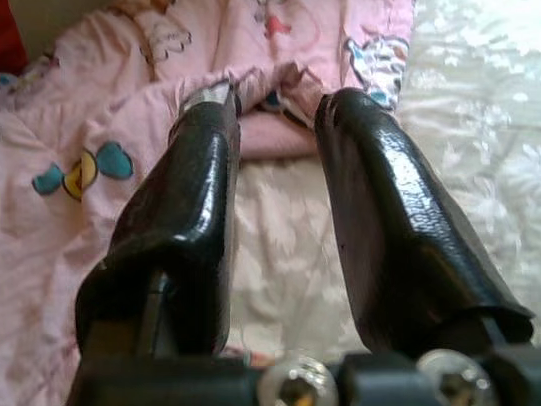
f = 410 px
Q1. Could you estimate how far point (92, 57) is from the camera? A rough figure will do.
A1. It's about 70 cm away.

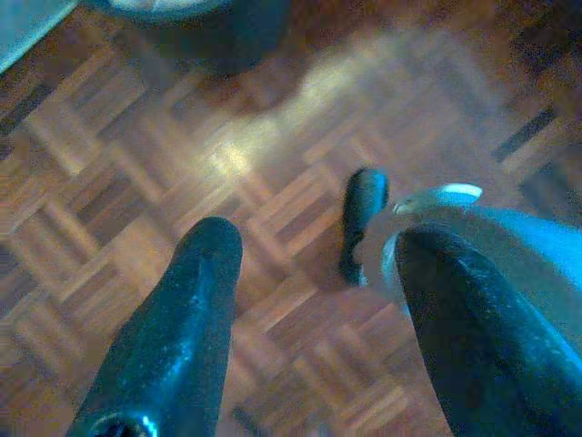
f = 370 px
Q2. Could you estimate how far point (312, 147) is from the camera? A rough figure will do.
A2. It's about 61 cm away.

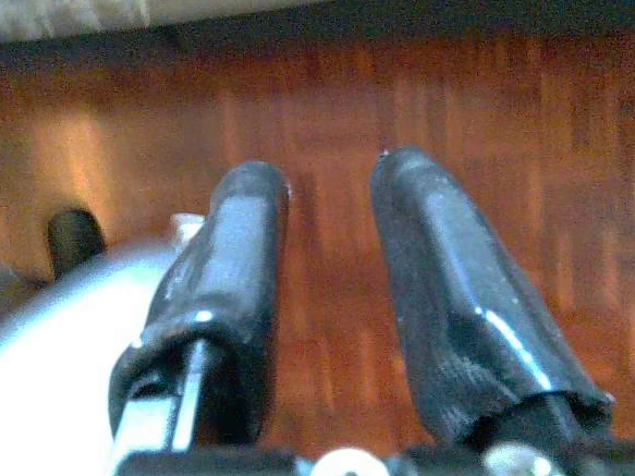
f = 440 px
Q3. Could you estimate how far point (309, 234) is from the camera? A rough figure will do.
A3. It's about 71 cm away.

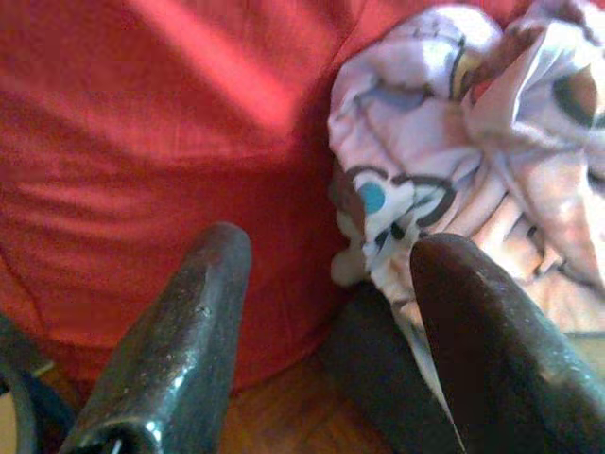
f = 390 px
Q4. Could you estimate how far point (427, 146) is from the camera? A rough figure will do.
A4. It's about 30 cm away.

